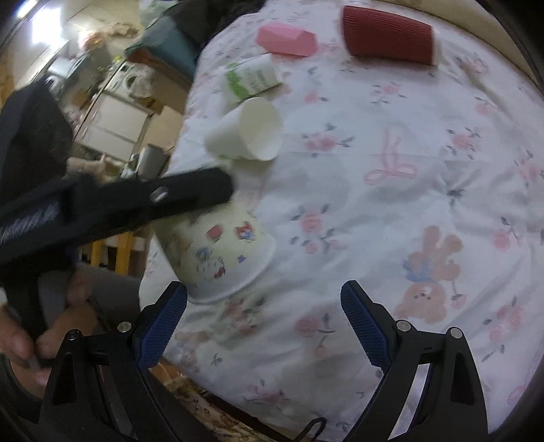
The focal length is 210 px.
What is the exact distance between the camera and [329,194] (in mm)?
192

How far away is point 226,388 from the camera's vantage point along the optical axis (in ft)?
0.586

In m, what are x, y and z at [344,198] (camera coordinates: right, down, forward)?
(0.075, -0.026, 0.182)

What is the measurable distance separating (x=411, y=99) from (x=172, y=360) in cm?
45.7

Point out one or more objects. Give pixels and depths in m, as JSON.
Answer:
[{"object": "floral bedsheet", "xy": [374, 190], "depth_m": 0.166}]

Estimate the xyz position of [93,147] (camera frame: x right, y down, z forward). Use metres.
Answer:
(-1.913, -0.887, 1.646)

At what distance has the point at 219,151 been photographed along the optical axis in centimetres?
23.3

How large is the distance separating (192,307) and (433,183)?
0.306m

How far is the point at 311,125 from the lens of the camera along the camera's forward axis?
220 millimetres

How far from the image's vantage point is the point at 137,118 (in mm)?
2066

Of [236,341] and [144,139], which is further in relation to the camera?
[144,139]

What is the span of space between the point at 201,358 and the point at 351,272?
203 mm

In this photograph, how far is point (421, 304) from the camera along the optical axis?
0.119 meters

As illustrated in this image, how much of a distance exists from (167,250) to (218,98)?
1.139 feet

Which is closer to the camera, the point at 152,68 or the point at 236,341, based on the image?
the point at 236,341

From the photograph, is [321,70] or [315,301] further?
[321,70]

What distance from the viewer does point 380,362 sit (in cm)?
6.1

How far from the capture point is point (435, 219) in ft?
0.434
